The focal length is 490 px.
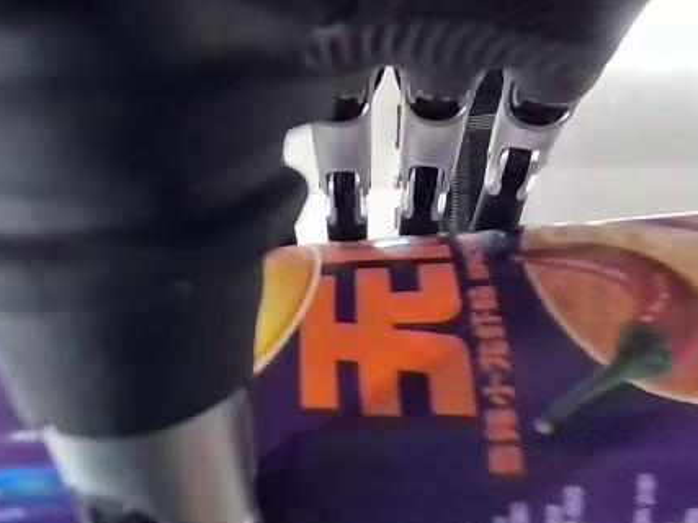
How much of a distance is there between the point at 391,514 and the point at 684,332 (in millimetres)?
60

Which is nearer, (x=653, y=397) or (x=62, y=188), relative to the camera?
(x=62, y=188)

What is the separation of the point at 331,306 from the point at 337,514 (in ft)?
0.123

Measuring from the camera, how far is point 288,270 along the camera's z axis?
0.102m

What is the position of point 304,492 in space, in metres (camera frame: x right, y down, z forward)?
(-0.008, 0.040, 0.082)

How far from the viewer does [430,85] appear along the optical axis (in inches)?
4.35

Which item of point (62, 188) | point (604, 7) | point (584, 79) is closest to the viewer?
point (62, 188)

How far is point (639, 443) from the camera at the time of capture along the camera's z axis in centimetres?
8.0

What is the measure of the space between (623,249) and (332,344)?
0.197ft

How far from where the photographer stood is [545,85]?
9.4 centimetres

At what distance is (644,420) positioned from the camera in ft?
0.267

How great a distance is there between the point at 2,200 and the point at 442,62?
0.054 meters

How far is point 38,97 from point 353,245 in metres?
0.074

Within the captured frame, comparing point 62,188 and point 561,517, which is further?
point 561,517

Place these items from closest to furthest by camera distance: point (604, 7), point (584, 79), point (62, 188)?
point (62, 188), point (604, 7), point (584, 79)

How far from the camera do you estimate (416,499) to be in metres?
0.081

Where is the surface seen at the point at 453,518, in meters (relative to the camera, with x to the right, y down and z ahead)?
(0.018, 0.044, 0.082)

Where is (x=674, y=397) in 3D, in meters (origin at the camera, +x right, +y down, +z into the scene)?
(0.055, 0.023, 0.082)

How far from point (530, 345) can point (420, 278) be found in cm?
2.4

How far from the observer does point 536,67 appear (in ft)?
0.255

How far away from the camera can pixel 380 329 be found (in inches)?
3.65

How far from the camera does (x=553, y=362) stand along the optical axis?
0.087 meters

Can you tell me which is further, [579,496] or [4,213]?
[579,496]
